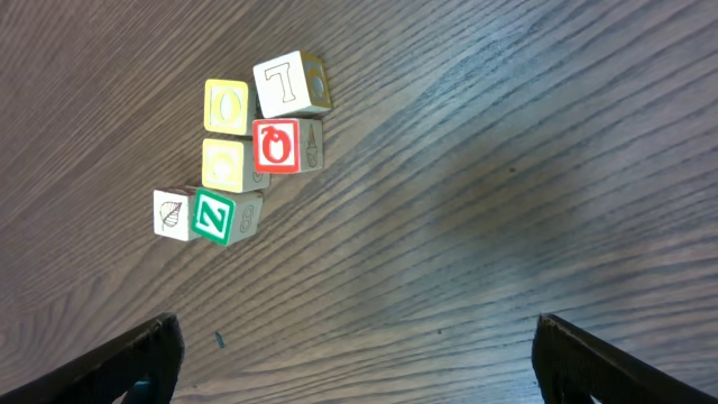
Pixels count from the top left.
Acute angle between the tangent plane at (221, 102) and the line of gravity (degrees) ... 89 deg
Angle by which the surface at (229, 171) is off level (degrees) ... 0 deg
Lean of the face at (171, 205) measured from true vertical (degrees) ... 88 deg
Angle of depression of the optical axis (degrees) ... 68 deg
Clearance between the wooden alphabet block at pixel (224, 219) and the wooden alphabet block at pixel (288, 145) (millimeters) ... 25 millimetres
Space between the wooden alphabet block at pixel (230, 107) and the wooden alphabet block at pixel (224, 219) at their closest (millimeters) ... 36 millimetres
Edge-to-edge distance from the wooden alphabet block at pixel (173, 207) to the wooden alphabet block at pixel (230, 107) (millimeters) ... 45 millimetres
